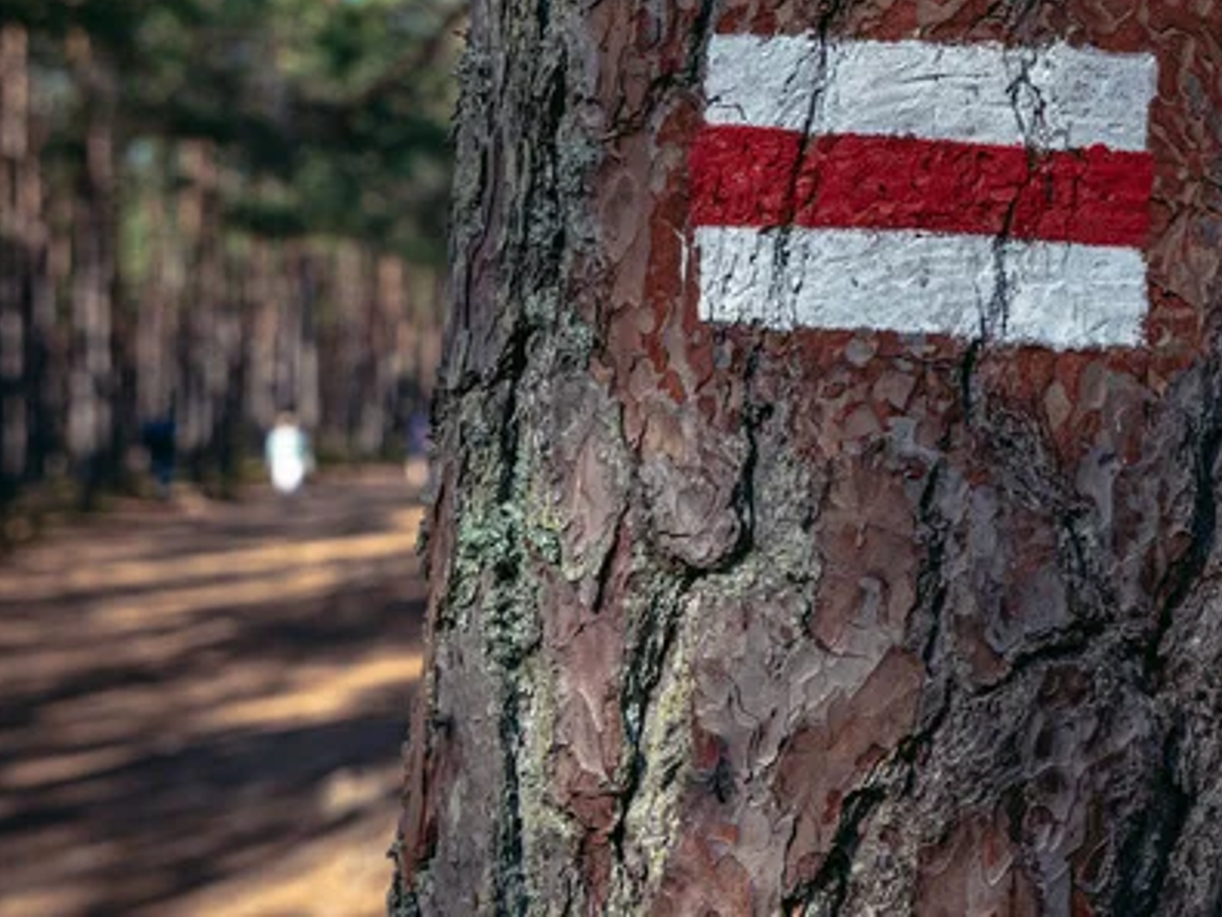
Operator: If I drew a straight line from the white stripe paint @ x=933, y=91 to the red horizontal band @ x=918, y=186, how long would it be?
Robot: Straight line: 3.1 cm.
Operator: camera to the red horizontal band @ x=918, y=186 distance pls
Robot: 79.1 cm, roughly.
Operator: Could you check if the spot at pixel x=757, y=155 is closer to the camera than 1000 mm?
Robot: Yes
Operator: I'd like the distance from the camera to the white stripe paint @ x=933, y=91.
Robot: The camera is 79.0 cm from the white stripe paint @ x=933, y=91.
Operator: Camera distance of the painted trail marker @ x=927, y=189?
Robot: I'd estimate 79.0 cm.
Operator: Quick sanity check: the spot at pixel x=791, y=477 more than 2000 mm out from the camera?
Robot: No
